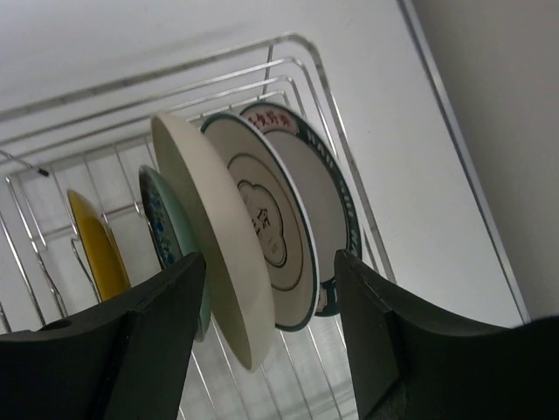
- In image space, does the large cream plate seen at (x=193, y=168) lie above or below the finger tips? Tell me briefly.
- The large cream plate seen at (x=193, y=168) appears above the finger tips in the picture.
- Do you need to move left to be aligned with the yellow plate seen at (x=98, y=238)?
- Yes
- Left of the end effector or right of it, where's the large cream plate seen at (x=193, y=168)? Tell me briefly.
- left
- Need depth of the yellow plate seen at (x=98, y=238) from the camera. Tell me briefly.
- About 226 millimeters.
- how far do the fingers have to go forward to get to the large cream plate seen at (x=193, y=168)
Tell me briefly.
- Around 48 millimeters forward.
